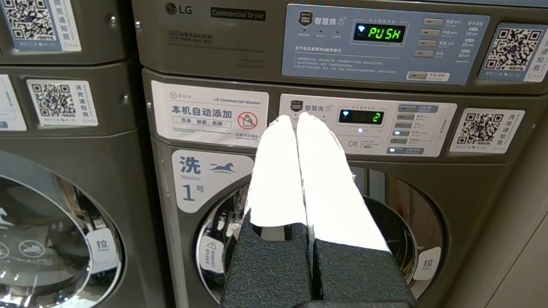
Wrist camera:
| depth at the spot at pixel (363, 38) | 0.507m |
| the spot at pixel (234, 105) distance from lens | 0.575m |
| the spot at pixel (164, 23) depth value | 0.508m |
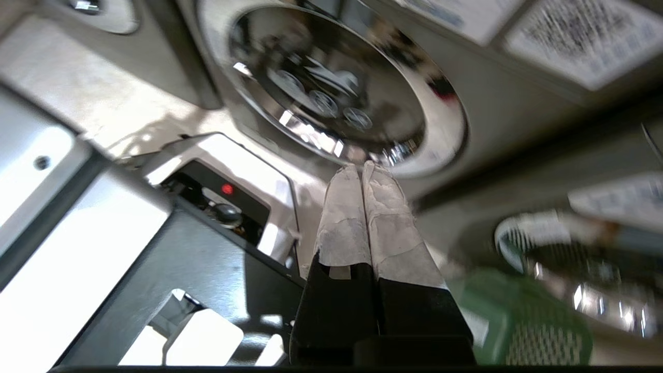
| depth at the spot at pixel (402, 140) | 0.643m |
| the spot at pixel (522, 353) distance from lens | 1.012m |
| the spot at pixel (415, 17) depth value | 0.360m |
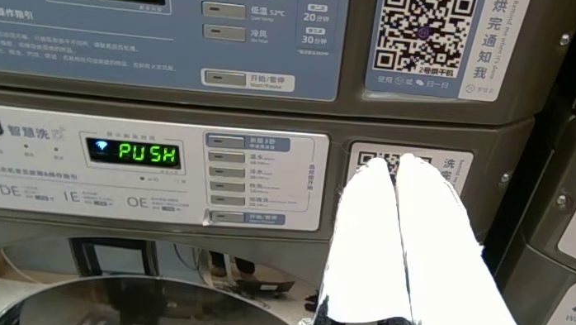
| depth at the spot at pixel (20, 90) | 0.407m |
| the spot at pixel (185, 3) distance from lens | 0.354m |
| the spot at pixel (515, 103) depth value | 0.392m |
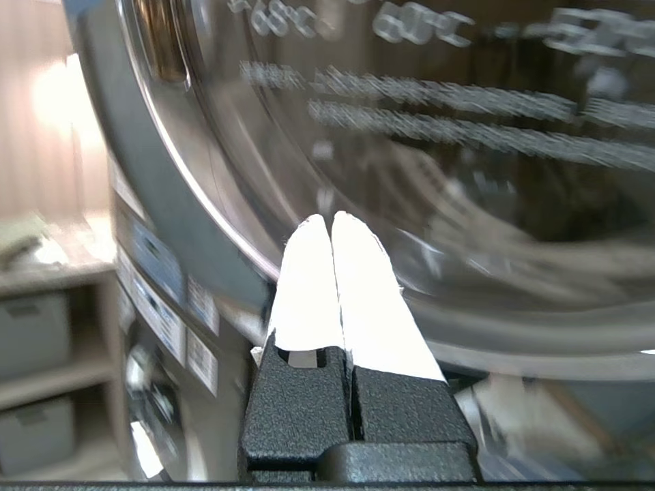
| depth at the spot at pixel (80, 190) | 1.493m |
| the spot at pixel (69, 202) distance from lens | 1.489m |
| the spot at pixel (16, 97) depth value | 1.307m |
